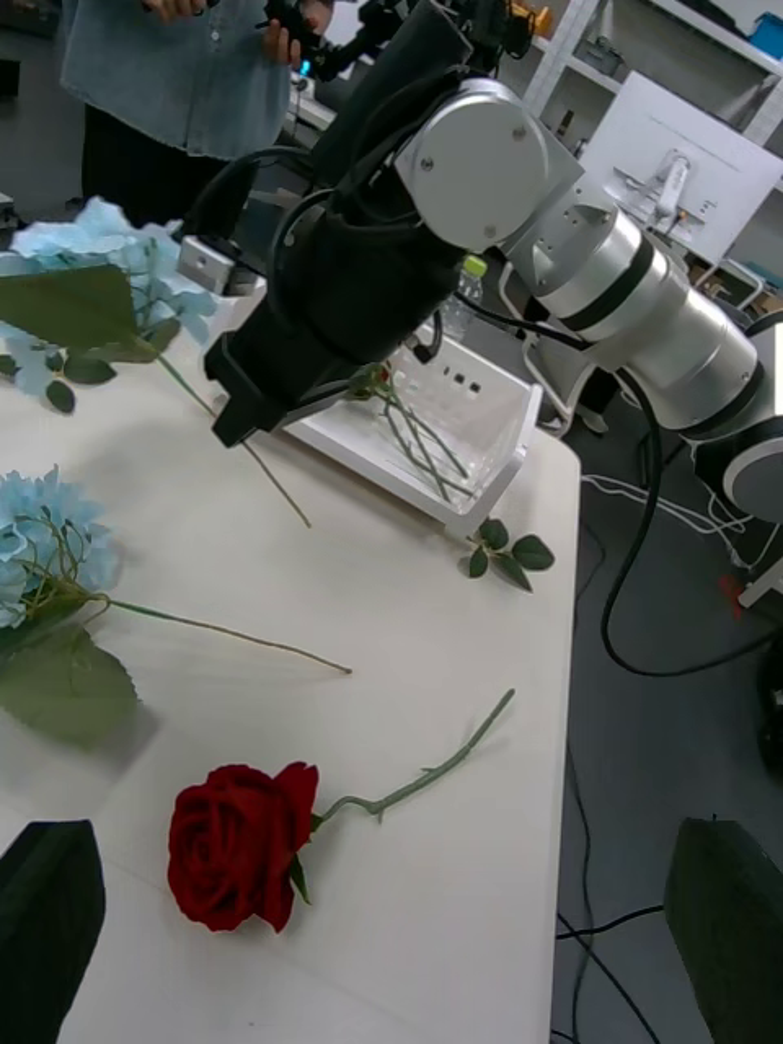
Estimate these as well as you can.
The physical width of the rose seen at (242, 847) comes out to 7.3 centimeters.
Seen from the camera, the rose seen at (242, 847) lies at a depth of 33.3 centimeters.
